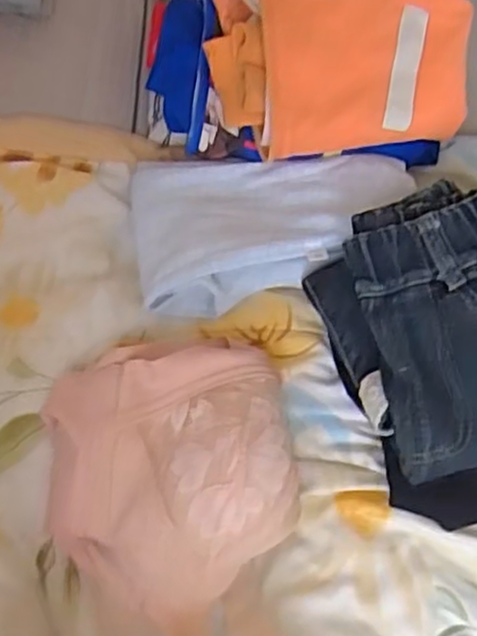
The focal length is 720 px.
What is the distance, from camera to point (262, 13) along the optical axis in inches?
21.80

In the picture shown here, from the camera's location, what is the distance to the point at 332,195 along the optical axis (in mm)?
548

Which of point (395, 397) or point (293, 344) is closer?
point (395, 397)

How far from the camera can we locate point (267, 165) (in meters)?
0.569

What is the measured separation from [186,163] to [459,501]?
32.5cm

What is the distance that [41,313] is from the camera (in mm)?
516

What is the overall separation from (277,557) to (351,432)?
0.096 meters

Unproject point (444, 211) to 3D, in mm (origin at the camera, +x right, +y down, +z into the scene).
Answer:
(140, -72, 474)

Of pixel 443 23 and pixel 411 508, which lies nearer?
pixel 411 508

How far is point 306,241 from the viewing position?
53.1 centimetres

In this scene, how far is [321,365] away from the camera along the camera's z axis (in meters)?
0.525

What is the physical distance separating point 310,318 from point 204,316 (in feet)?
0.259

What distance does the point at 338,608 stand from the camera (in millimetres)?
481

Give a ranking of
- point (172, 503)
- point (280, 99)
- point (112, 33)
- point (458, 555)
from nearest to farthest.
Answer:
point (172, 503) → point (458, 555) → point (280, 99) → point (112, 33)

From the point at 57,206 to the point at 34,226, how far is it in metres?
0.024

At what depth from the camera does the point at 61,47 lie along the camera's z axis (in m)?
0.623

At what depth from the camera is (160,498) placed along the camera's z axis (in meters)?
0.443

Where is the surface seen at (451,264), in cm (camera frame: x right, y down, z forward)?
(14.0, -3.5, 46.4)

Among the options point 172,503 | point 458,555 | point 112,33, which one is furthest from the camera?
point 112,33

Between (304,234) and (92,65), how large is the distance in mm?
270

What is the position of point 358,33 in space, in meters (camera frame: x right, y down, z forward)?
(0.096, -0.227, 0.548)

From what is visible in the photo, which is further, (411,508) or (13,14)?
(13,14)

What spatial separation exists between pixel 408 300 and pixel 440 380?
5.4 cm
